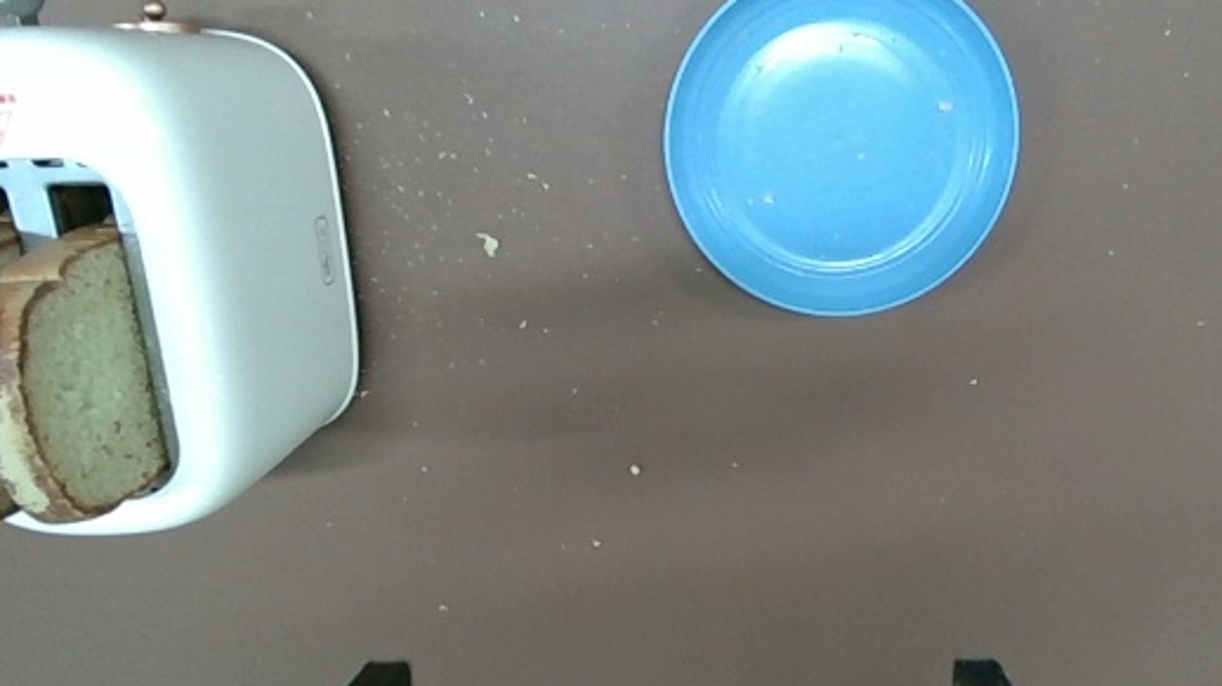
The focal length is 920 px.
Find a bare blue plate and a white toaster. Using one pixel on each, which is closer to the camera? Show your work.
Bare blue plate: pixel (843, 137), depth: about 52.7 cm
White toaster: pixel (241, 279), depth: about 40.6 cm
Comparison: 40.6 < 52.7
Closer: white toaster
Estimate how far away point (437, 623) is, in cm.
61.3
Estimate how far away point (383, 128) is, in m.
0.520
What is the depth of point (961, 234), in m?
0.535
